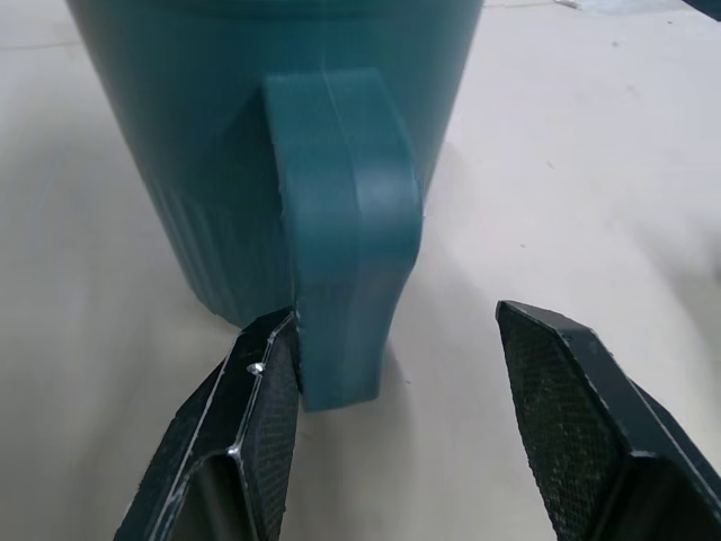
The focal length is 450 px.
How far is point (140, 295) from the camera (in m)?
0.13
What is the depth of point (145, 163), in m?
0.09
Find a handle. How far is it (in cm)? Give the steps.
Location: (344, 225)
Endpoints: (288, 243), (422, 225)
Span in pixels = sqrt((422 - 288)**2 + (243 - 225)**2) = 135 px
Real span ~ 1.9 cm
Distance from the camera = focal length * real span / span in pixels = 450 * 1.9 / 135 = 6.3 cm
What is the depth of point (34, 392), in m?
0.11
